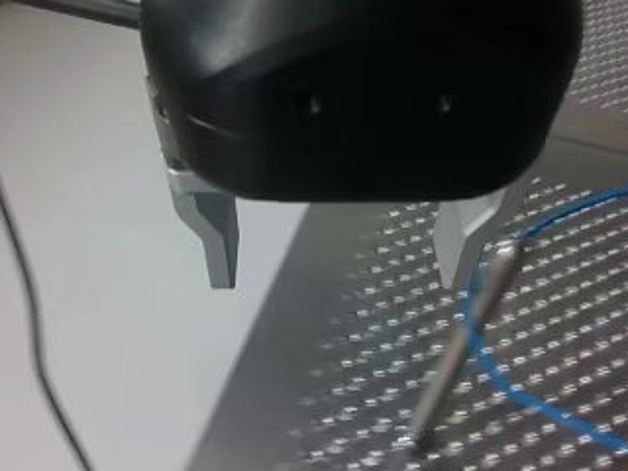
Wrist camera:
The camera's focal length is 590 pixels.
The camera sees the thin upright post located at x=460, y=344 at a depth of 260 mm.
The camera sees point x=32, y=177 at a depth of 454 mm.
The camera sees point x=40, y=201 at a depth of 436 mm.
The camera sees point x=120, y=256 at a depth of 403 mm.
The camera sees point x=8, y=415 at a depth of 320 mm.
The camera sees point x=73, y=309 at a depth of 370 mm.
